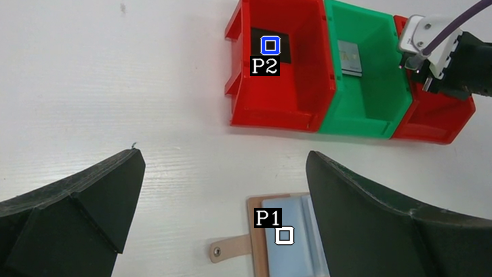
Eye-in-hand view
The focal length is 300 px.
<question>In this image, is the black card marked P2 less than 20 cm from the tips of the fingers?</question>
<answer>No.</answer>
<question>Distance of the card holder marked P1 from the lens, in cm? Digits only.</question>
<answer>35.1</answer>
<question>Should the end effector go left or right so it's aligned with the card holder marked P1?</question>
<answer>right</answer>
